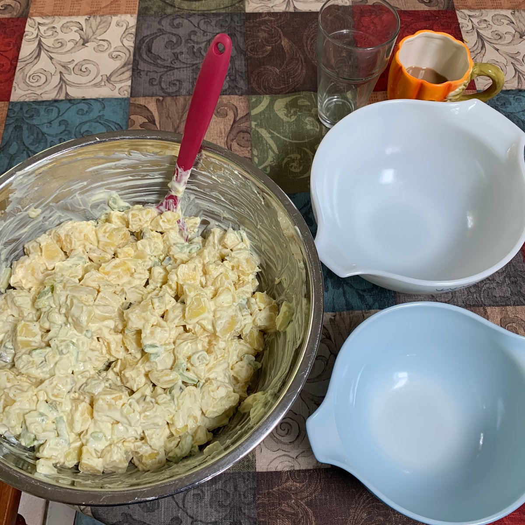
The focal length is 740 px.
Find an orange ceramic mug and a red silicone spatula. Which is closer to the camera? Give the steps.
Orange ceramic mug: at (438, 70), depth ≈ 94.0 cm
Red silicone spatula: at (199, 115), depth ≈ 73.8 cm
Comparison: 73.8 < 94.0
Closer to the camera: red silicone spatula
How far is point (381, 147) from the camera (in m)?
0.899
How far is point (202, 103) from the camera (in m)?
0.731
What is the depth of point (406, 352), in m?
0.814
